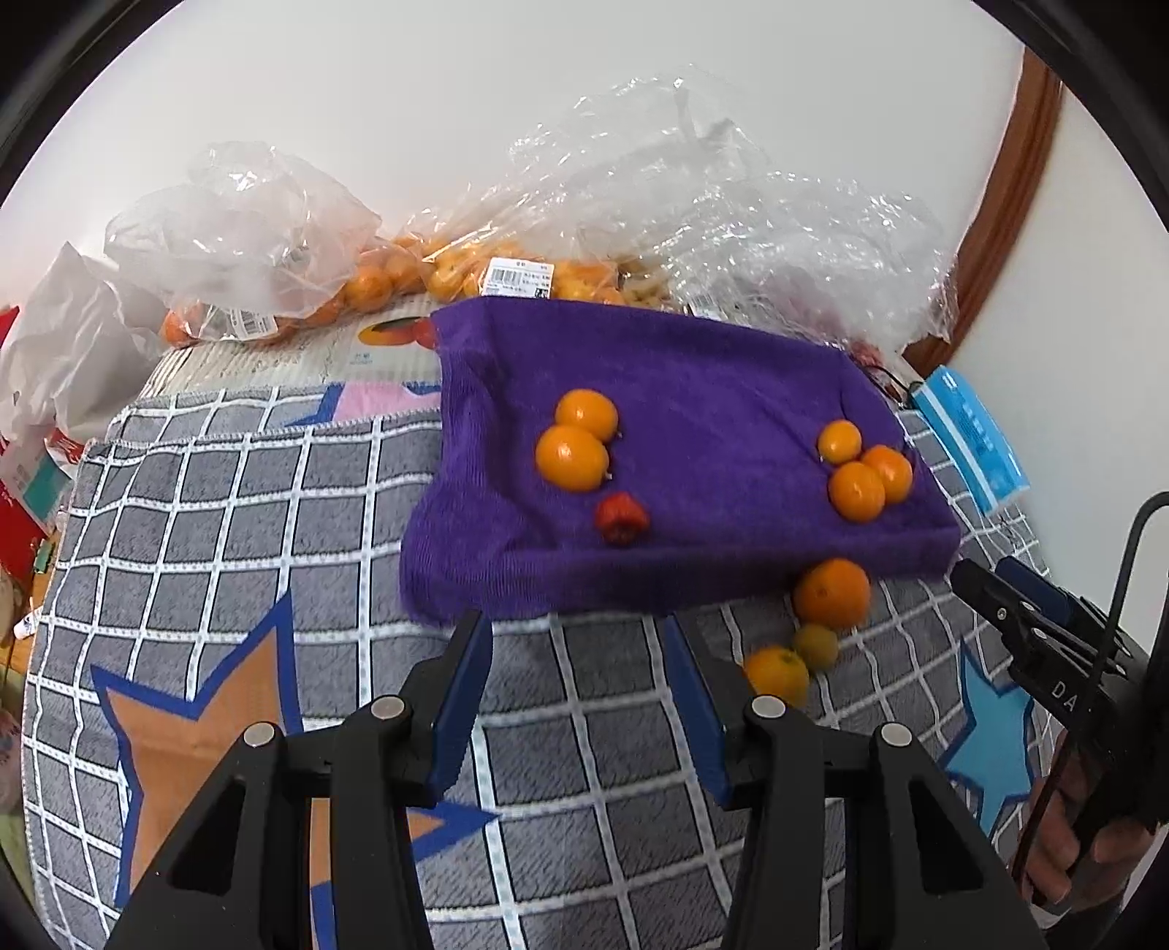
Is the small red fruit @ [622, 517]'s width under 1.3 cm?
no
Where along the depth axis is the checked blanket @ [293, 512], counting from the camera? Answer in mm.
193 mm
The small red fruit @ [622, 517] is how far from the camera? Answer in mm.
204 mm
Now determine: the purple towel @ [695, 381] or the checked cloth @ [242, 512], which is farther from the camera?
the purple towel
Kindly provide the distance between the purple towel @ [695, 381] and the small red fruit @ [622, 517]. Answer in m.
0.165 m
